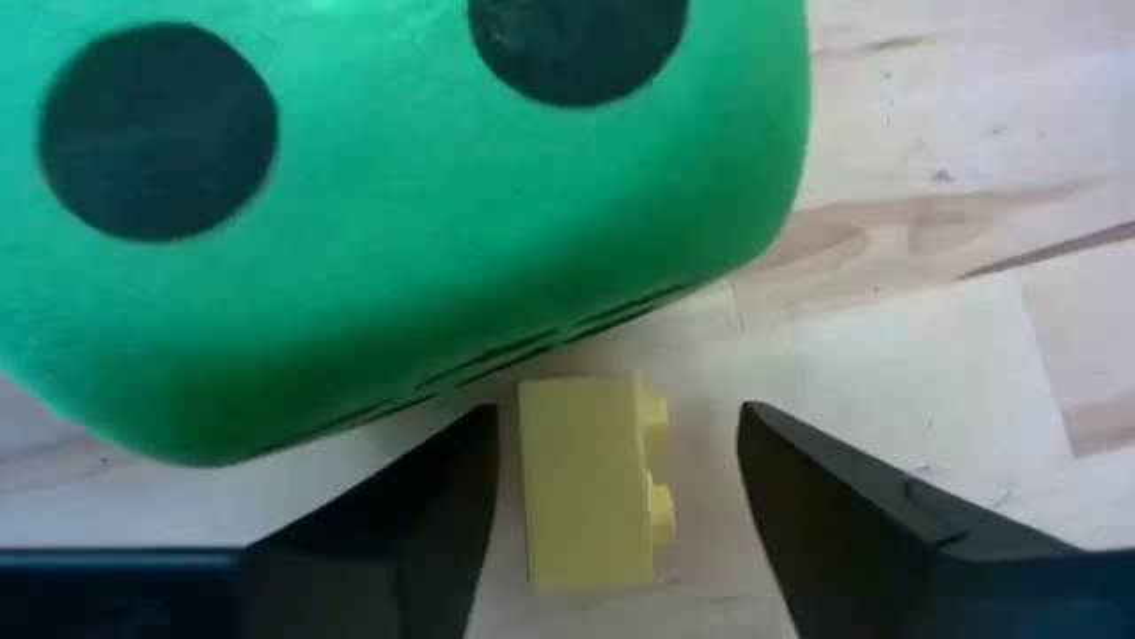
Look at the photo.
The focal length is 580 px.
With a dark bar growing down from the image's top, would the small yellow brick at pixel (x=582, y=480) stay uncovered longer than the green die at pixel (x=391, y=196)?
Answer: yes
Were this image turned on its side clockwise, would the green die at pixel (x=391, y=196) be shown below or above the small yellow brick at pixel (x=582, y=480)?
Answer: above
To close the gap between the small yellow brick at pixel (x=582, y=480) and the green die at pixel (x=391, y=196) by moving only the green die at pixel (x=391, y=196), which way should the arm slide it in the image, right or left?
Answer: right
